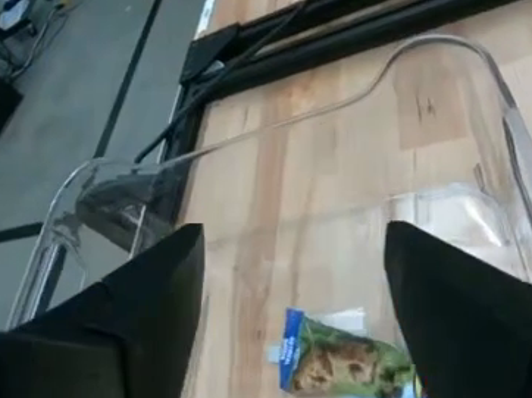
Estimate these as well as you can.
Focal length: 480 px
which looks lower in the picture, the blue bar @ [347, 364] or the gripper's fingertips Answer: the blue bar @ [347, 364]
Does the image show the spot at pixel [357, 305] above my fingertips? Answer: no
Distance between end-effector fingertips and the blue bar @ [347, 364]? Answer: approximately 156 mm
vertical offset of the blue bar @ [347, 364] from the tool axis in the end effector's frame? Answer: 121 mm down
